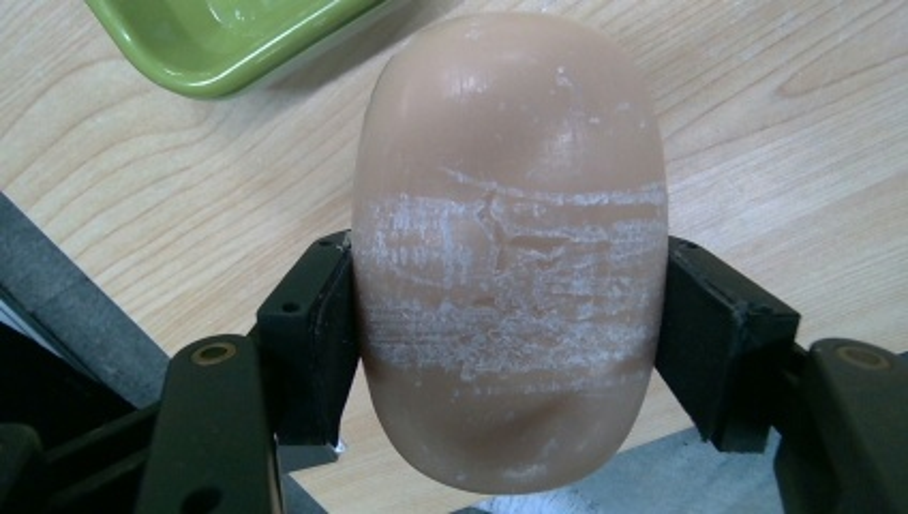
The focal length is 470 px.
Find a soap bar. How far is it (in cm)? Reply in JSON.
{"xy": [512, 223], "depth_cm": 6.6}
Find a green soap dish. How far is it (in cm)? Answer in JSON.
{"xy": [202, 46], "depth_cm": 13.1}
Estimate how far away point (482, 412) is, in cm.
7.6
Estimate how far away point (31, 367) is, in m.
0.97
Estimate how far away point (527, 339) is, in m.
0.07
